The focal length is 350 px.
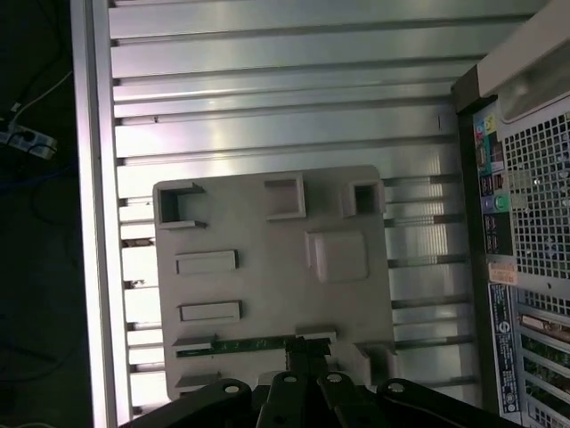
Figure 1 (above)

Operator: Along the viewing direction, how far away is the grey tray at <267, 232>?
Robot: 33.4 centimetres from the camera.
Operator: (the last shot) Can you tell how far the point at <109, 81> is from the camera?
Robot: It's 34.4 centimetres away.
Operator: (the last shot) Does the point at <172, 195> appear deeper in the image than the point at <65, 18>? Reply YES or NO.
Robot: NO
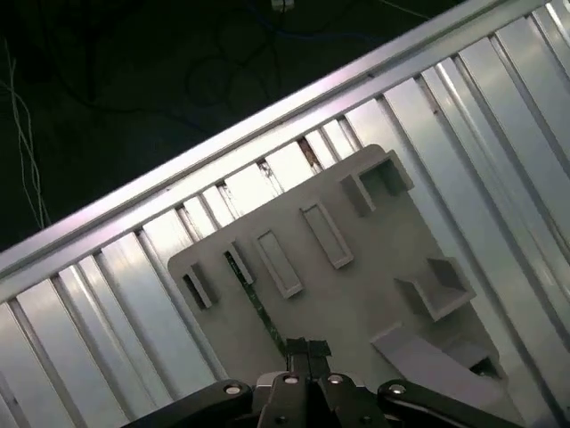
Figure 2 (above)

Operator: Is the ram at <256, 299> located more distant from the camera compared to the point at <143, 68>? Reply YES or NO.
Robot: NO
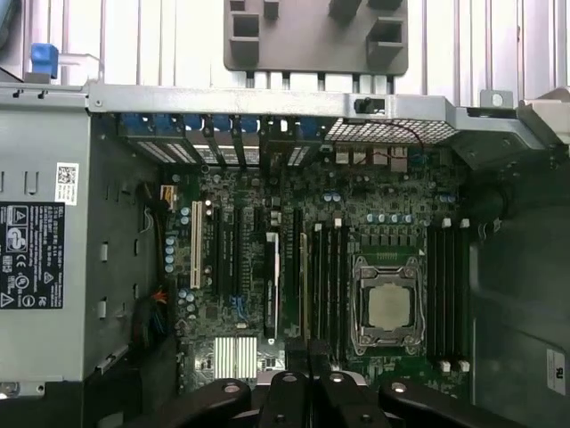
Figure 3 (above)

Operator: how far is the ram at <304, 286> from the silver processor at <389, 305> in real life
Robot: Somewhere around 9.0 centimetres.
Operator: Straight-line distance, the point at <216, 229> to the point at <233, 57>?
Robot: They're about 18.5 centimetres apart.
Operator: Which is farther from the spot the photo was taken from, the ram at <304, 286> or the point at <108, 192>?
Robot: The farther one is the ram at <304, 286>.
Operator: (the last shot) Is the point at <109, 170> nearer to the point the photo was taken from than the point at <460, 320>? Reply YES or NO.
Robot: YES
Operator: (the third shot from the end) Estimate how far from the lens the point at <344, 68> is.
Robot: Depth: 35.1 centimetres.
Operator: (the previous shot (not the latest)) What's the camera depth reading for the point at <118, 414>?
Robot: Maybe 29.1 centimetres.
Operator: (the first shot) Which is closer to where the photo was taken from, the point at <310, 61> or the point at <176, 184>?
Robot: The point at <176, 184> is closer to the camera.
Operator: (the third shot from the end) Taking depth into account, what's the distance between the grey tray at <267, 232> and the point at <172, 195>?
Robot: About 9.4 centimetres apart.
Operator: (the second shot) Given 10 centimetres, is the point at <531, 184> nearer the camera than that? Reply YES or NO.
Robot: NO
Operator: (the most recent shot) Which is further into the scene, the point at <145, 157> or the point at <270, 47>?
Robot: The point at <270, 47> is farther.
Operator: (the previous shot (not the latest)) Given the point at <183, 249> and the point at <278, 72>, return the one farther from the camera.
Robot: The point at <278, 72>.
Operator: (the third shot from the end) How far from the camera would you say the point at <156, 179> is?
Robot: Depth: 34.1 centimetres.
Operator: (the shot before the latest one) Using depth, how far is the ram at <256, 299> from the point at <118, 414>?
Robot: Close to 15.1 centimetres.
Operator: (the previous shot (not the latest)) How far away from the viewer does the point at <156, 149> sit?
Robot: 113.4 centimetres, roughly.
